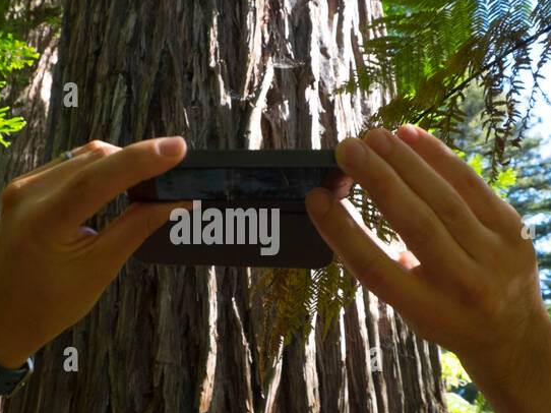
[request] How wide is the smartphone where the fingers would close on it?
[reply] 0.070 m.
